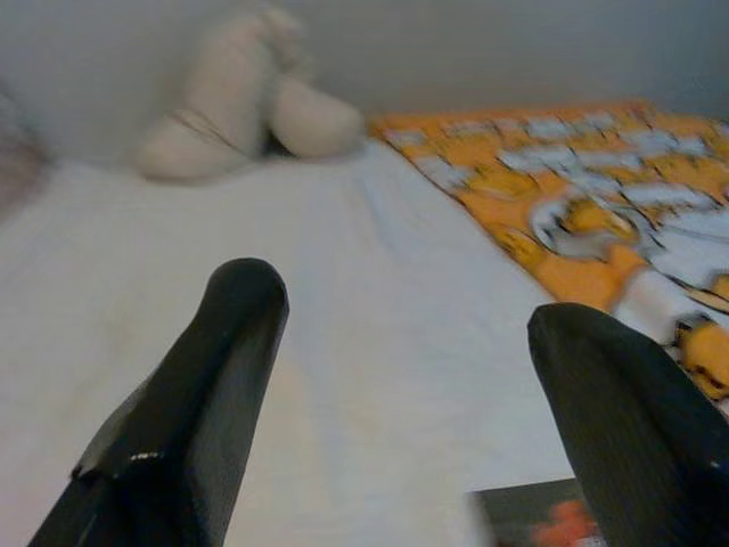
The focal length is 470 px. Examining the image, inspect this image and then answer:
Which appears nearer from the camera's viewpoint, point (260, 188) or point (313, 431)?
point (313, 431)

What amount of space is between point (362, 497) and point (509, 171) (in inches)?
26.79

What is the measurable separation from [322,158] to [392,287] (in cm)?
52.8

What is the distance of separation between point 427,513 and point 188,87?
940 mm

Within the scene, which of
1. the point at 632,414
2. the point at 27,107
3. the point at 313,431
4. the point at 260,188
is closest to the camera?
the point at 632,414

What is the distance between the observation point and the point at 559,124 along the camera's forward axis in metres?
1.114

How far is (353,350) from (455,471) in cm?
15.9

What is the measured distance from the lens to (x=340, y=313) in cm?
50.3

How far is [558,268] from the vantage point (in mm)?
546

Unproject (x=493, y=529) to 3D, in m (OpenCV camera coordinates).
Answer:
(0.077, 0.154, 0.283)

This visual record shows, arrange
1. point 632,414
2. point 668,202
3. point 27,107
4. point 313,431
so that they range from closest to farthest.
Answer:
1. point 632,414
2. point 313,431
3. point 668,202
4. point 27,107

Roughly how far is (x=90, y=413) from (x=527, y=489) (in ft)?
1.153

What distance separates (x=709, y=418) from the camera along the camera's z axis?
0.203 feet

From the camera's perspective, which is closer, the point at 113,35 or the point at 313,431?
the point at 313,431

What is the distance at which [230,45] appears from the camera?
902 mm

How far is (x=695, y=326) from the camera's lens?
1.360 feet

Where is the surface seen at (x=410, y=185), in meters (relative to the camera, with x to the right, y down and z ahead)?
(0.077, -0.162, 0.830)

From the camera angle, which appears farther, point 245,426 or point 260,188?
point 260,188

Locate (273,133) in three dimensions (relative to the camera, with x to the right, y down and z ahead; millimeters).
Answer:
(-200, -305, 998)

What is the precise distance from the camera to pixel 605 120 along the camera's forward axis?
3.742ft

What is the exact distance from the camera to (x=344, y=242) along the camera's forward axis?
2.142 feet

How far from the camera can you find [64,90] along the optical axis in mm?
1000

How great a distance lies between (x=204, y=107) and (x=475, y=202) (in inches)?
22.48
